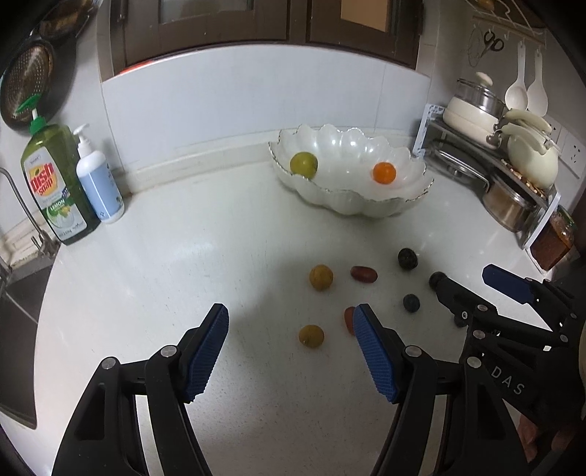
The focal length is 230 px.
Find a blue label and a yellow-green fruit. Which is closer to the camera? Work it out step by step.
Blue label: pixel (100, 189), depth ≈ 26.2 cm
Yellow-green fruit: pixel (304, 162), depth ≈ 35.4 cm
Compare the depths: 26.2 < 35.4
Closer to the camera: blue label
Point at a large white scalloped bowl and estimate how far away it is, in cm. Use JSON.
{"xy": [344, 152], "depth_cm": 44.3}
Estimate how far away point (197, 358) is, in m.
0.068
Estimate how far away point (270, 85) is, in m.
0.344
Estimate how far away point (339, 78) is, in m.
0.367
